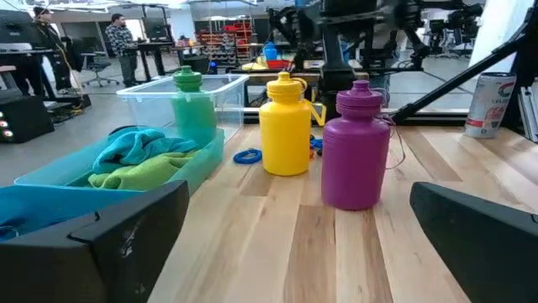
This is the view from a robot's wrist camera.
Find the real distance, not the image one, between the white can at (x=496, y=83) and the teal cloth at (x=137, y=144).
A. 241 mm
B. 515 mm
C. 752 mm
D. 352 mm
C
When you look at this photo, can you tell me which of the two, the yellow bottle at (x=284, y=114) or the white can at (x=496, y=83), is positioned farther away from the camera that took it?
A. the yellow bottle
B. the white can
B
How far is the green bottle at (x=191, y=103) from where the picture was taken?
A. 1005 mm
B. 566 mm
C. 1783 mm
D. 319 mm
B
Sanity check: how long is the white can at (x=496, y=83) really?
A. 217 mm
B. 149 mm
B
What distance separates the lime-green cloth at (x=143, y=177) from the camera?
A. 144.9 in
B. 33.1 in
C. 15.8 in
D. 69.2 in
C
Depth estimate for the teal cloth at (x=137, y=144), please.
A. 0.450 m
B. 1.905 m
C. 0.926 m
A
